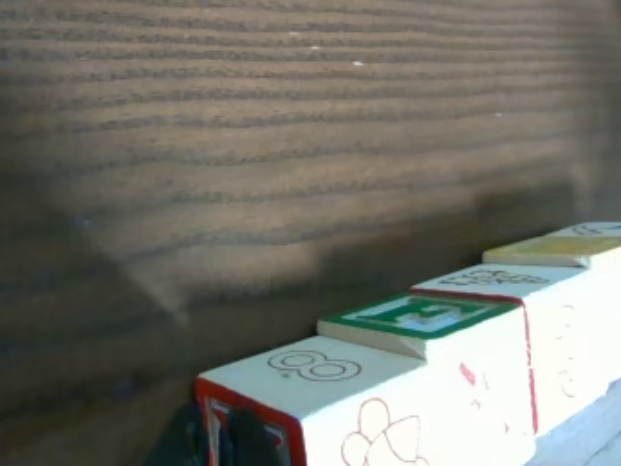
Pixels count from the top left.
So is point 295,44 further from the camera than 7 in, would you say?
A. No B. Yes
A.
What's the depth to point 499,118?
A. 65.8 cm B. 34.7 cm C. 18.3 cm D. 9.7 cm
C.
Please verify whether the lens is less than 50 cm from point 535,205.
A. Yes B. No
A.
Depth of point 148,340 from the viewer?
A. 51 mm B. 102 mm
B.
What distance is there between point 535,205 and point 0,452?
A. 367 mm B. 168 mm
B.
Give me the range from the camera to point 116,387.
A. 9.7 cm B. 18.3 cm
A.
